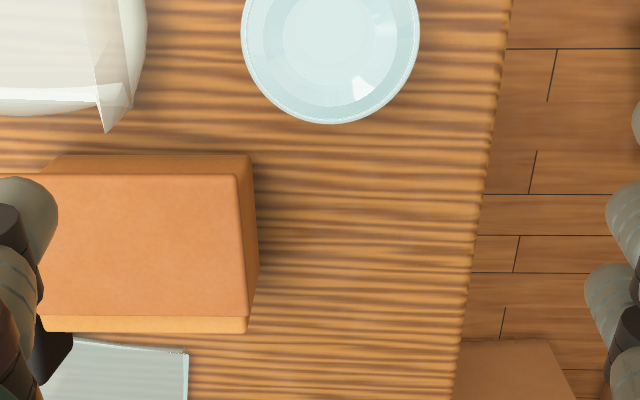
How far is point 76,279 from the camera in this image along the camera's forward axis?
20.48 inches

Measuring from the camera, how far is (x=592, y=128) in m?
1.347

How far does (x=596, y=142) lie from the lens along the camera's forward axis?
53.73 inches

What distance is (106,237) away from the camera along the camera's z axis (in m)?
0.496

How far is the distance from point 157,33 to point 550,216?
4.104 feet

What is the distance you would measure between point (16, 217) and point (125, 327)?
430 millimetres

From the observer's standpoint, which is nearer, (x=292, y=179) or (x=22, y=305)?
(x=22, y=305)

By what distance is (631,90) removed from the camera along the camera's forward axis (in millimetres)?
1298

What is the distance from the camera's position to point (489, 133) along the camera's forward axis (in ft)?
1.902

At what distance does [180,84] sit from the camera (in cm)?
56.0

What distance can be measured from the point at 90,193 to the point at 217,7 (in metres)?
0.216

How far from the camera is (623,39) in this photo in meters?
1.241

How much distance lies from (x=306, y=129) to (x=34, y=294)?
1.443 feet

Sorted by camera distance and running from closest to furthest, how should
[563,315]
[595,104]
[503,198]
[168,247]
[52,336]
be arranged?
[168,247] < [52,336] < [595,104] < [503,198] < [563,315]

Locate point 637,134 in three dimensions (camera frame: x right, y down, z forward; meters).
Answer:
(0.108, -0.022, 0.180)

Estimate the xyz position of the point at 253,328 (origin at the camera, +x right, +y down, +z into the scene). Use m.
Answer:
(-0.090, 0.174, 0.719)

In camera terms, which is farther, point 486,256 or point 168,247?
point 486,256

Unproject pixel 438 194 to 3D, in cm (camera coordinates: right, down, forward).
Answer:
(13.7, -0.6, 61.5)

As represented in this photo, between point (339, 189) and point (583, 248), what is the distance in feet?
3.846

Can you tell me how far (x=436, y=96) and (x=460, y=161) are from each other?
8.2 centimetres

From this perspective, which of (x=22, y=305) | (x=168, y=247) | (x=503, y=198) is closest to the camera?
(x=22, y=305)

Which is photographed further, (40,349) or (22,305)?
(40,349)

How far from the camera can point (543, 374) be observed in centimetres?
155.0
